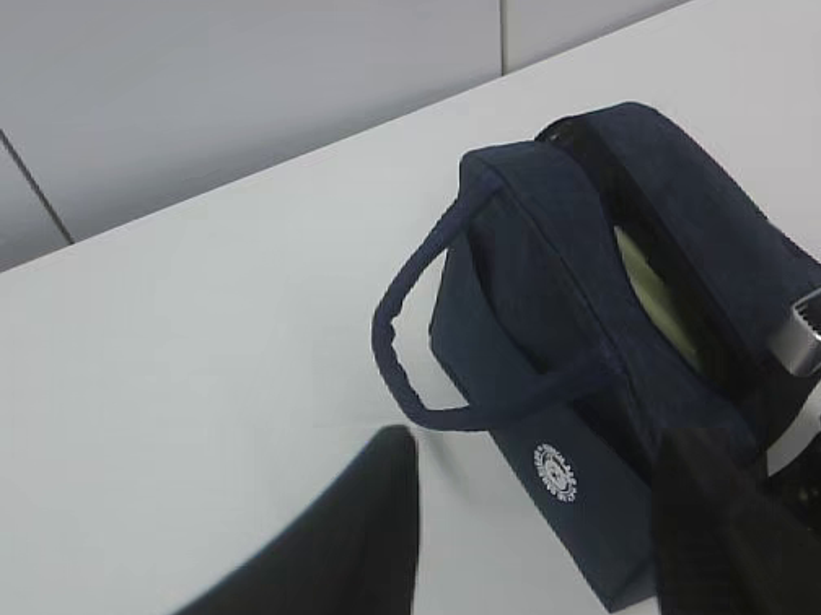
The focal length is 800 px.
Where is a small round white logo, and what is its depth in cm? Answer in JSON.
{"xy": [556, 472], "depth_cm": 43.5}
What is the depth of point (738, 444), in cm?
34.8
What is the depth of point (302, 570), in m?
0.080
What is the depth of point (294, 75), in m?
0.654
